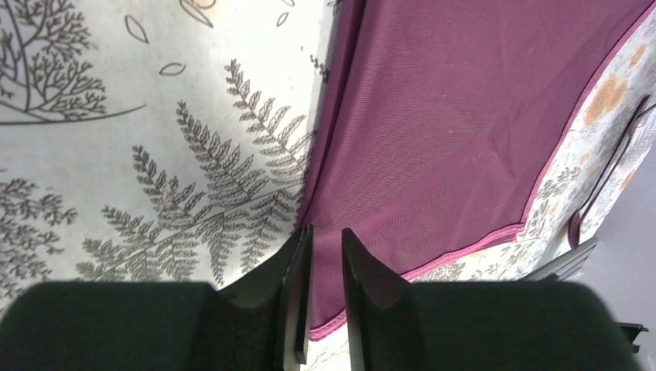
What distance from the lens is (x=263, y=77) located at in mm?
108

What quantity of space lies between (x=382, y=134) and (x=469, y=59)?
0.201ft

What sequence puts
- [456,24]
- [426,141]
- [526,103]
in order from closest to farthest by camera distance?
1. [456,24]
2. [426,141]
3. [526,103]

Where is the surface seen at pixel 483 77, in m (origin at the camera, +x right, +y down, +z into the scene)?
(0.083, -0.060, 0.178)

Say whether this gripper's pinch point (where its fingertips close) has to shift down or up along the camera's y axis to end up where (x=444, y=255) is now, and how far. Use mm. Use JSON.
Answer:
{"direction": "down", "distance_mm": 32}

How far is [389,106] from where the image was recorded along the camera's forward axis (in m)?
0.147

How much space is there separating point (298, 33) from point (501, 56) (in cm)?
12.7

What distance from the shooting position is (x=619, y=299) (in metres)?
0.670

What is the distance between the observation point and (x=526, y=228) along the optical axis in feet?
1.157

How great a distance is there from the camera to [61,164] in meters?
0.087

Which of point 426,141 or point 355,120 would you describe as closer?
point 355,120

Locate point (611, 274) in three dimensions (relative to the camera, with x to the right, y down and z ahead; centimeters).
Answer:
(58.1, 17.7, 67.8)

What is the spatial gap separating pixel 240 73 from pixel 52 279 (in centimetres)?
8.4

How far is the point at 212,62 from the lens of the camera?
97mm

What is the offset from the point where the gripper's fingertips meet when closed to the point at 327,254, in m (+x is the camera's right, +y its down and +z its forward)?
(0.001, 0.014, 0.019)

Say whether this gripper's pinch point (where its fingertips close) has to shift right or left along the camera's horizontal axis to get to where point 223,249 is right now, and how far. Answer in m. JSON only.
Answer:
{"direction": "left", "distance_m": 0.039}

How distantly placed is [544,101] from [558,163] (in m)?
0.113

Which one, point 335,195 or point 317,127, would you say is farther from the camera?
point 335,195

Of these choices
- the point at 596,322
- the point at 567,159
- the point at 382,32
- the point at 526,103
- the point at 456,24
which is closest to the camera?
the point at 596,322

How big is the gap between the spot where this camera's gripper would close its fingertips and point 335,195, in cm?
1.6

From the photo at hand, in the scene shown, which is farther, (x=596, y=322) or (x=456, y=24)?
(x=456, y=24)

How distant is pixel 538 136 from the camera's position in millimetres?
256

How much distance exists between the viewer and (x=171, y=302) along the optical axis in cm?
3.3

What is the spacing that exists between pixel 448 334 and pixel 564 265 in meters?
0.703

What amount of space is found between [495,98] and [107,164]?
0.643ft

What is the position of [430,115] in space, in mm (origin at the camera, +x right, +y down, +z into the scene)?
(51, -37, 167)

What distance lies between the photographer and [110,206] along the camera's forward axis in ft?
0.324
